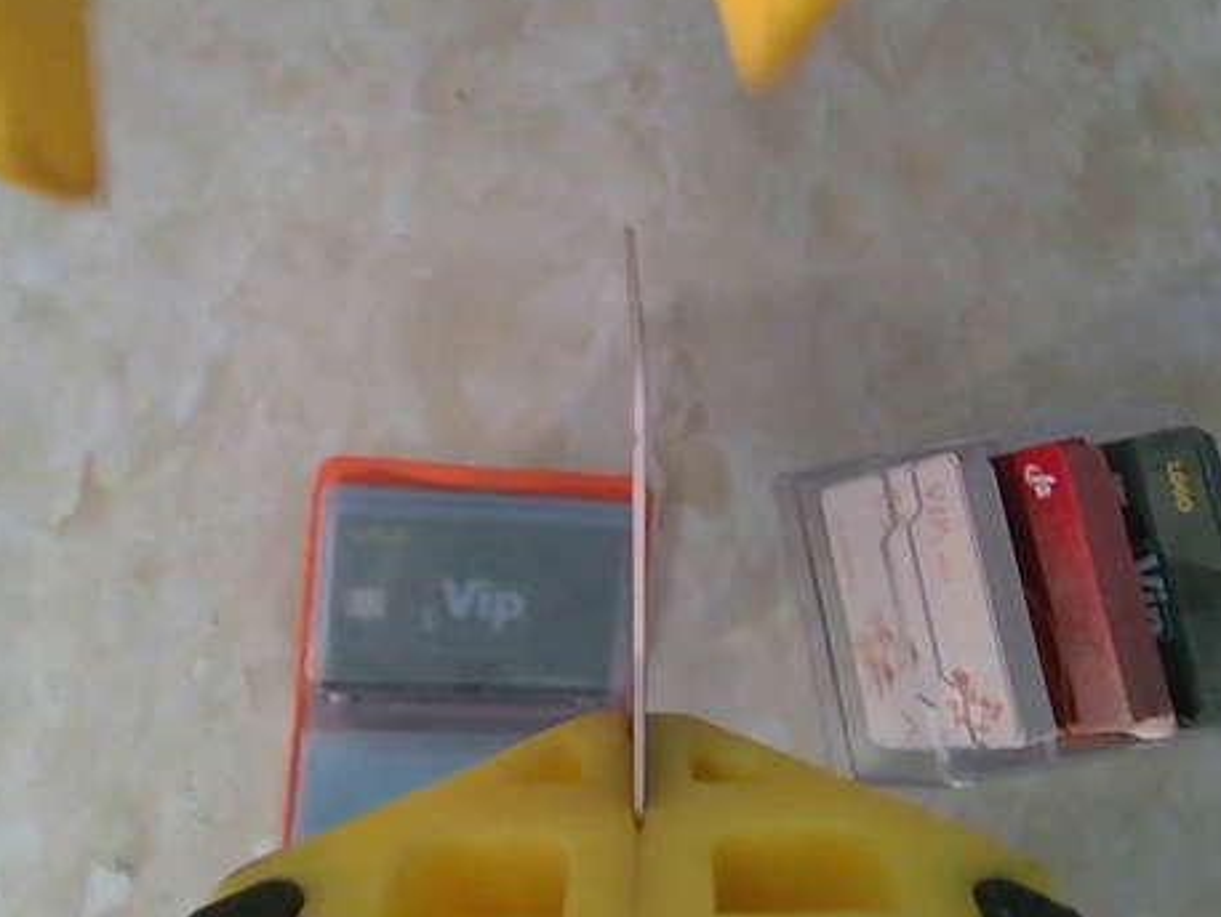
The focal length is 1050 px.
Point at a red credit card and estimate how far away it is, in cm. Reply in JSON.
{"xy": [1094, 638], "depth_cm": 31.3}
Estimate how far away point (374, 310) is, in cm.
35.1
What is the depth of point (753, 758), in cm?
8.2
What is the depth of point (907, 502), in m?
0.336
